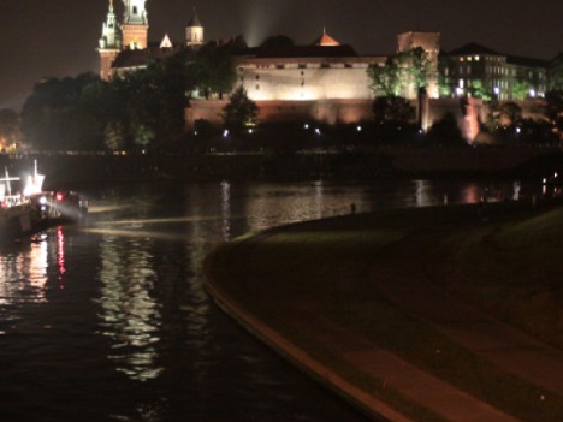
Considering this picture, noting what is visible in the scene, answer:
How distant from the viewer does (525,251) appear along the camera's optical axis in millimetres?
34433

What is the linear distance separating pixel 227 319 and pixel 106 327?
3.47 meters

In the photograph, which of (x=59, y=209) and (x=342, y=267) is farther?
(x=59, y=209)

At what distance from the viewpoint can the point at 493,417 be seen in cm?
1675

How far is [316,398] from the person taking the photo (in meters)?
20.4

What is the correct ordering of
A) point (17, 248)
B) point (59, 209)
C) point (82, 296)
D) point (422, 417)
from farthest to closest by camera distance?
point (59, 209)
point (17, 248)
point (82, 296)
point (422, 417)

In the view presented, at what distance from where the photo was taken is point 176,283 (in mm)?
37074

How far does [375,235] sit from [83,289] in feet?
50.1

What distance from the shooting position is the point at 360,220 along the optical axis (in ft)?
185

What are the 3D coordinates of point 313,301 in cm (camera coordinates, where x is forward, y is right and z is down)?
(2923, 92, 259)

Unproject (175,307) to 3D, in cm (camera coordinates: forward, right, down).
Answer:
(3172, -333, 301)

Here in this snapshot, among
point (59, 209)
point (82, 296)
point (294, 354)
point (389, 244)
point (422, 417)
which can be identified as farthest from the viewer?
point (59, 209)

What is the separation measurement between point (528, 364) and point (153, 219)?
50732 millimetres

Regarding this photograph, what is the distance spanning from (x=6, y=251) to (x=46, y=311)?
62.5ft

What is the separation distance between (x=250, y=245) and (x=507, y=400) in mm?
27356

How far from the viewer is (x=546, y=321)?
24170mm

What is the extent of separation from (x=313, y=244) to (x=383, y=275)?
35.9 feet

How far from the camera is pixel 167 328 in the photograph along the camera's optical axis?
92.8 ft

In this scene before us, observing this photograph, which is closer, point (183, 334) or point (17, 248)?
point (183, 334)

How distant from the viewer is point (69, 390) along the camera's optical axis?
2147 centimetres

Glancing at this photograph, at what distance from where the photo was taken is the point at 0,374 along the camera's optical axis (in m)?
22.9

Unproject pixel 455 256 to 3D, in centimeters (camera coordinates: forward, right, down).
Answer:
(3609, 616, 162)

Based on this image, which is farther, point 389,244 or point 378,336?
point 389,244
